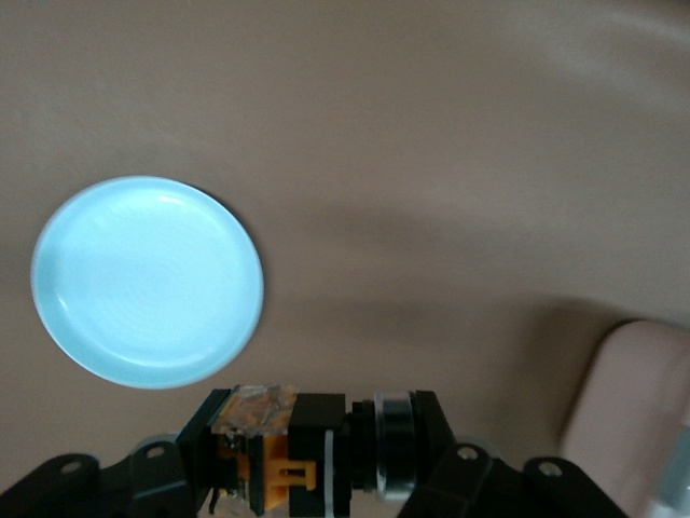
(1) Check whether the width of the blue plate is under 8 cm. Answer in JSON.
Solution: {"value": false}
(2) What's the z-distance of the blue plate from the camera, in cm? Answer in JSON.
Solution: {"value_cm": 37}
